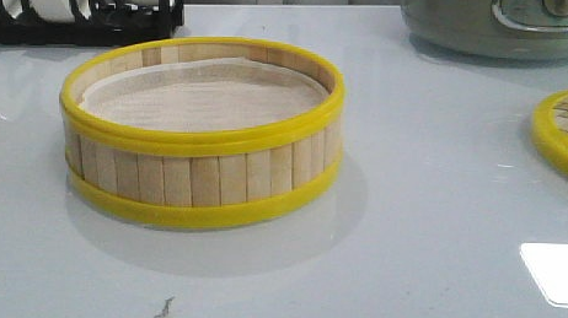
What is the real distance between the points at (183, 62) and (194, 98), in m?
0.053
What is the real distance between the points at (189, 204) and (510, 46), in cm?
44.3
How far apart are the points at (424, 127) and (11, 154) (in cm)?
36.4
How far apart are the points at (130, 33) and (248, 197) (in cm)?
41.6
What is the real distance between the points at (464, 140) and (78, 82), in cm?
33.3
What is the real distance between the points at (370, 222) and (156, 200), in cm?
14.6
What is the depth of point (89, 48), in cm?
75.8
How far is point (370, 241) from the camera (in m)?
0.394
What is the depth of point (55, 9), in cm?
74.1
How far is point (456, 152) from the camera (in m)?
0.505
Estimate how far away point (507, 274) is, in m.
0.362
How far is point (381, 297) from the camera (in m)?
0.345
